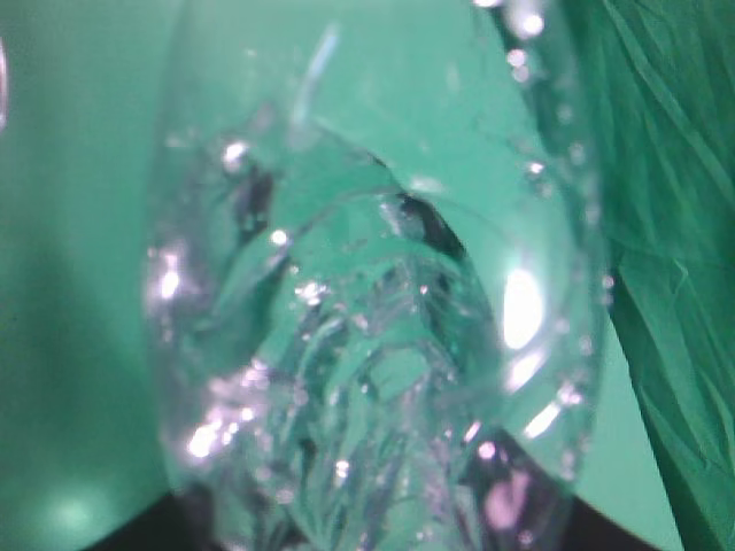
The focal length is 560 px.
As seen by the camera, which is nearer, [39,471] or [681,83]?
[39,471]

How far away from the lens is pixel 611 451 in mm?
344

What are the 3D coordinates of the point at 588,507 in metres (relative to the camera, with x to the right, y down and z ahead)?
(0.028, 0.033, 0.074)

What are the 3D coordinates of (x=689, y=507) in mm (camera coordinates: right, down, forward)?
(205, 162, 363)

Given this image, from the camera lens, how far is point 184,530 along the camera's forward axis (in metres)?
0.067

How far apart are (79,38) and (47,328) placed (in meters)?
0.100

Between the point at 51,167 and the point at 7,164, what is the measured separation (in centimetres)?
1.2

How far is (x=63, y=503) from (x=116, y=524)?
16mm

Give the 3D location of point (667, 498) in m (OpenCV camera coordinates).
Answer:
(0.194, 0.159, 0.370)

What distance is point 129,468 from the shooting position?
0.168 m

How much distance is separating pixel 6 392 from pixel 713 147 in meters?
0.360

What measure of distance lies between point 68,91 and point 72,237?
0.050 metres

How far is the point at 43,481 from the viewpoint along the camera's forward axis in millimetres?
153

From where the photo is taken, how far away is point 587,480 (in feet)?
1.045

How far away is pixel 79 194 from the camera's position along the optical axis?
18.0cm

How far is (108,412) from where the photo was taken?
16.8 centimetres

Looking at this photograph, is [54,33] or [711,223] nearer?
[54,33]

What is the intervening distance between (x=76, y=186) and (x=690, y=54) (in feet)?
1.076

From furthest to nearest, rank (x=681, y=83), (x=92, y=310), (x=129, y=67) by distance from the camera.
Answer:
(x=681, y=83) > (x=129, y=67) > (x=92, y=310)

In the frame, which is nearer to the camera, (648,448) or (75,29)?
(75,29)

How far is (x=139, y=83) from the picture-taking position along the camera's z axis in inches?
8.08

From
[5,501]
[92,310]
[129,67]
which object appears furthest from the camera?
[129,67]

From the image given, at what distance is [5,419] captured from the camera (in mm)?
151
